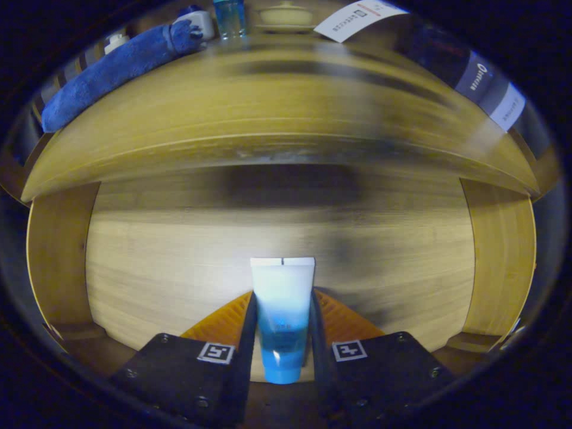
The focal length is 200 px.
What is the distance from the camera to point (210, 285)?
0.136 meters

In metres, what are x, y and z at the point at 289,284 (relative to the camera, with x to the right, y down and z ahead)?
(0.002, 0.051, 0.117)

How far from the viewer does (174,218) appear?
6.00 inches

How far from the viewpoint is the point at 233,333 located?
0.076 metres

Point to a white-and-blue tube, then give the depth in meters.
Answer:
(282, 316), 0.111 meters

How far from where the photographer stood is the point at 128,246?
14.3cm

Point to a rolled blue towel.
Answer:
[113,65]

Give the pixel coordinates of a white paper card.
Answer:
(357,18)

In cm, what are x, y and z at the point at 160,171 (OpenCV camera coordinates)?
(-12.9, -5.3, 16.7)

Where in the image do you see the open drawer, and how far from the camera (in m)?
[167, 262], 0.140 m

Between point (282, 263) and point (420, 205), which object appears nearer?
point (282, 263)

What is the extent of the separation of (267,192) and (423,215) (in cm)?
14.6

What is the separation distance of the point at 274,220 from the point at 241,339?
0.102 m

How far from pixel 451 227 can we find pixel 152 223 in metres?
0.296

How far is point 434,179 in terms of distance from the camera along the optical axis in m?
0.165

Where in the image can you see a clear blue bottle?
[229, 18]

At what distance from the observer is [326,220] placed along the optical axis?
151 millimetres

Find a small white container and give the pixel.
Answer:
(199, 21)

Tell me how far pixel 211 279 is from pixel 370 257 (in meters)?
0.127

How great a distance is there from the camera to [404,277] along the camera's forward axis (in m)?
0.134

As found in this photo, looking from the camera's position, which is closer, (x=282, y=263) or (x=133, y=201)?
(x=282, y=263)

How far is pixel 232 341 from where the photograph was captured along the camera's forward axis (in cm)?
6.9
